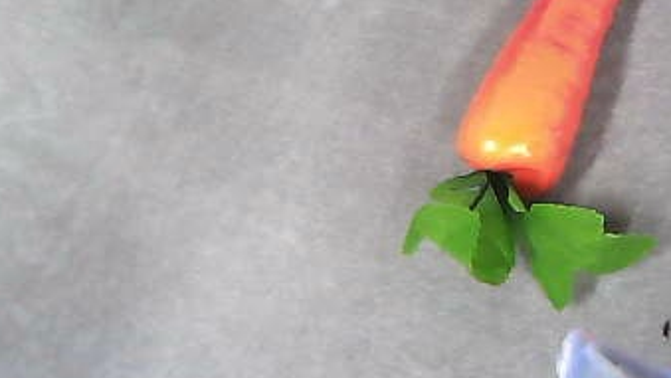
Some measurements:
Say how far the tool tip is from the carrot at (517, 129).
A: 0.15 m
B: 0.21 m

B

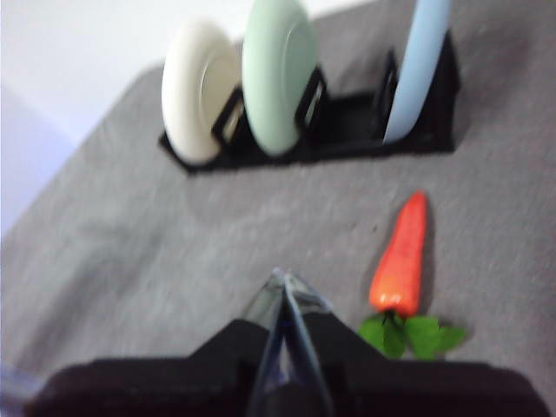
Say how far the tool tip is from the plate at (201, 74).
A: 0.40 m
B: 0.12 m
C: 0.22 m

A

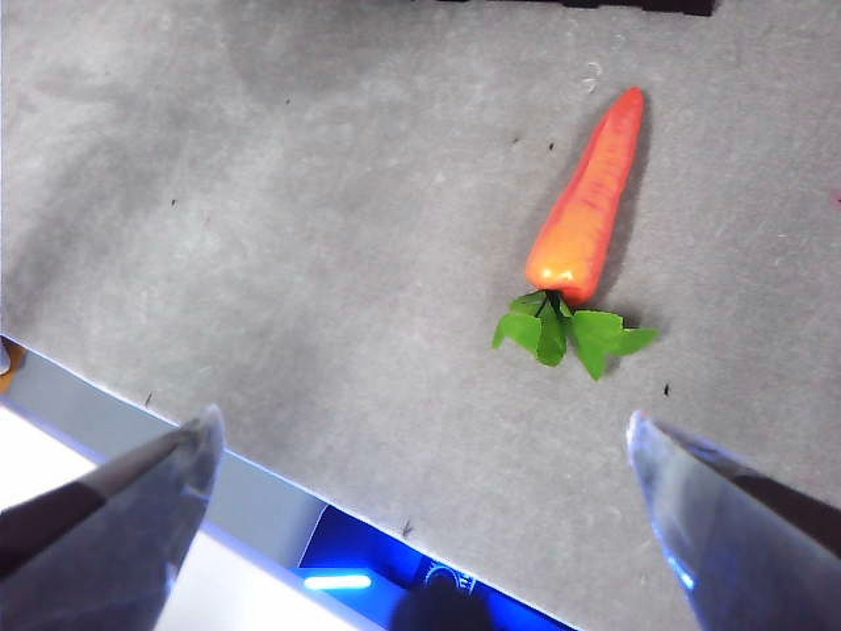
Say how far the tool tip is from the carrot at (568, 255).
A: 0.20 m
B: 0.10 m

A

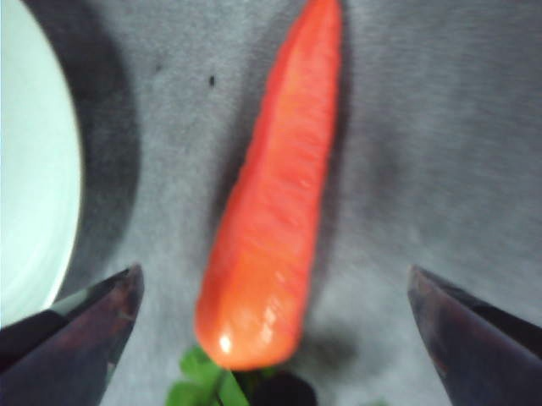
Say how far the tool tip is from the plate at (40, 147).
A: 0.12 m
B: 0.22 m
C: 0.42 m

A

